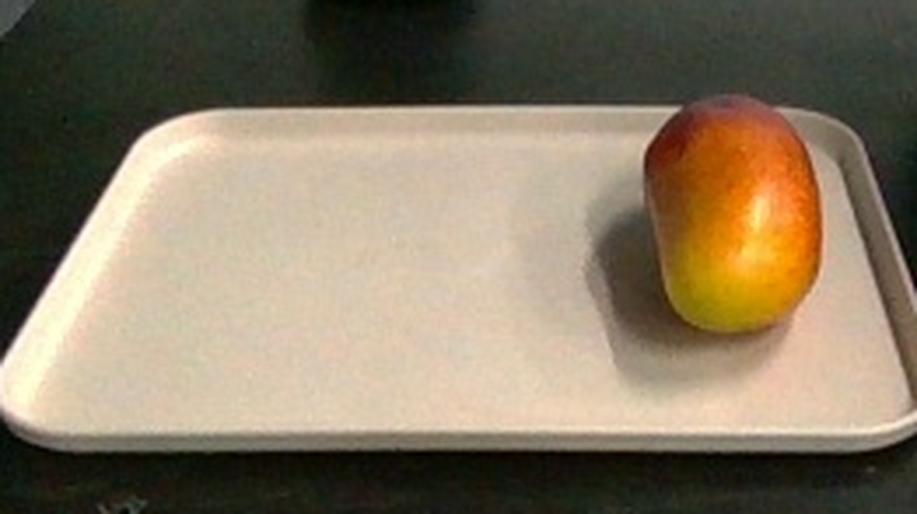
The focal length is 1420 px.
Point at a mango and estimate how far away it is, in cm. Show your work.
Location: (733, 211)
Opposite edges: (654, 231), (822, 198)
Apparent size = sqrt((822 - 654)^2 + (231 - 198)^2) = 171 px
True size: about 5.8 cm
Distance from the camera = focal length * true size / apparent size = 1420 * 5.8 / 171 = 48.2 cm
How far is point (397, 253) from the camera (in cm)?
53.6
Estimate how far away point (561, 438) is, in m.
0.44
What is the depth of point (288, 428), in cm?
43.9
